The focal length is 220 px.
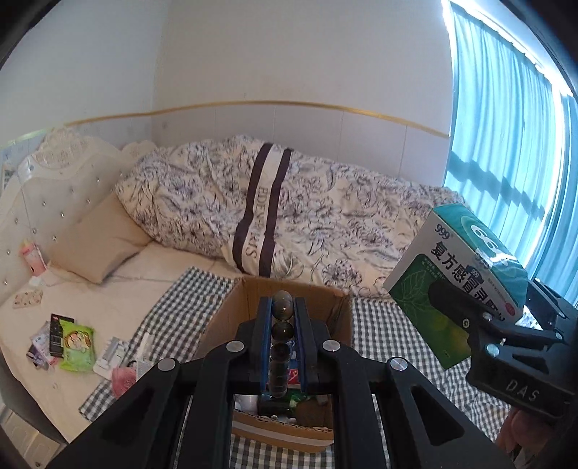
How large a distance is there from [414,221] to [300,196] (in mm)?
451

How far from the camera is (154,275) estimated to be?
0.628 meters

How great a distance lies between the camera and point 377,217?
0.774m

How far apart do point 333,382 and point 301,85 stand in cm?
139.2

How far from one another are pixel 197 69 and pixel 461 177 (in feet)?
6.409

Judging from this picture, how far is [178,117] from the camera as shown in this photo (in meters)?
1.228

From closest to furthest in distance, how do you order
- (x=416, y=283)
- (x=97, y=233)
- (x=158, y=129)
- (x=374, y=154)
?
(x=416, y=283) < (x=97, y=233) < (x=374, y=154) < (x=158, y=129)

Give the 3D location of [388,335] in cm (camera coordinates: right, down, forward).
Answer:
(27.6, 22.3, 48.6)

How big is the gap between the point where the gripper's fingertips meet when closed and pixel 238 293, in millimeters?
310

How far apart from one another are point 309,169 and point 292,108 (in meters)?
0.551

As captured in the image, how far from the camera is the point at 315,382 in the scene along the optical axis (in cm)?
6.4

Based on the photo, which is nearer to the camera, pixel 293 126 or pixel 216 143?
pixel 216 143

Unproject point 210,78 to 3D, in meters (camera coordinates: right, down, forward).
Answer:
(-0.453, -1.100, 1.081)

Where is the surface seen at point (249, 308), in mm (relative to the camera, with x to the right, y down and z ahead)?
(-68, 136, 483)

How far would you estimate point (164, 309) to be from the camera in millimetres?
500

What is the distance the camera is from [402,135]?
1.052 meters

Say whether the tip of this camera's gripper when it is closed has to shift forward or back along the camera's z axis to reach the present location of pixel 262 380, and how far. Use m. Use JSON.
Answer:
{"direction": "back", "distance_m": 0.064}

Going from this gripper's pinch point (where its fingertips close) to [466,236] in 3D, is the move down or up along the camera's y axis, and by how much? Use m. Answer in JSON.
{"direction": "up", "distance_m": 0.041}

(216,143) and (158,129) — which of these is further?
(158,129)

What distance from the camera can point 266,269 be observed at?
62.1 centimetres

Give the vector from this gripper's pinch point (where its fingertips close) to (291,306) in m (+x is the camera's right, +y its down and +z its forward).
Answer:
(0.006, -0.004, -0.018)

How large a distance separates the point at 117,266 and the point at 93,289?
0.133m

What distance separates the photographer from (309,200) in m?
0.823

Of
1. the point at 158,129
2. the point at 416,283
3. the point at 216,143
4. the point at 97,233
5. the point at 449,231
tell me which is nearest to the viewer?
the point at 449,231

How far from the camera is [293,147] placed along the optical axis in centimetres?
121.6

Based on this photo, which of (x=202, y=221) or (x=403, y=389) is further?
(x=202, y=221)
